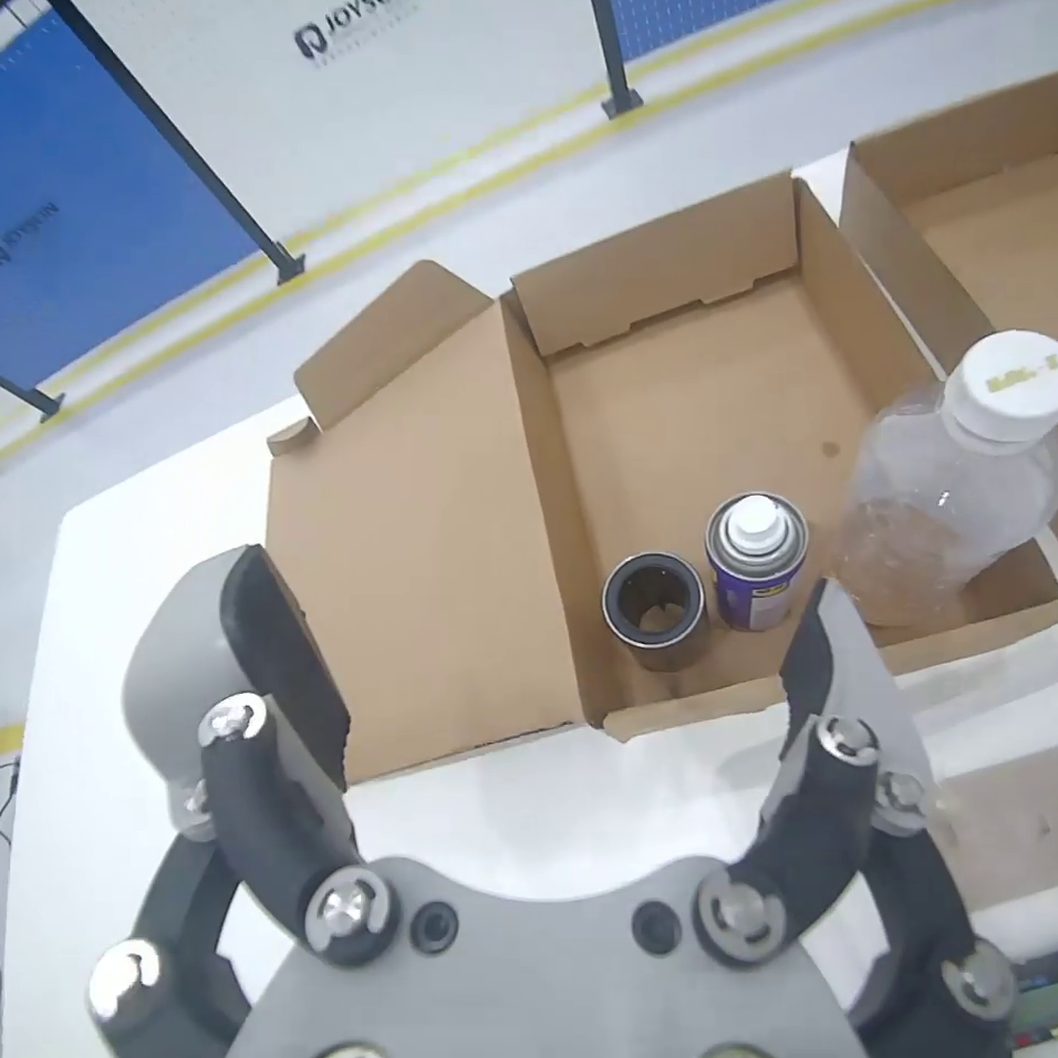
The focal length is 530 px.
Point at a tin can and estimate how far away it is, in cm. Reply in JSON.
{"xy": [759, 536], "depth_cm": 21.5}
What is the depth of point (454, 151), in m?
2.00
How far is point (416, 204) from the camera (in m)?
2.06
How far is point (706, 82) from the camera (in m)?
1.79
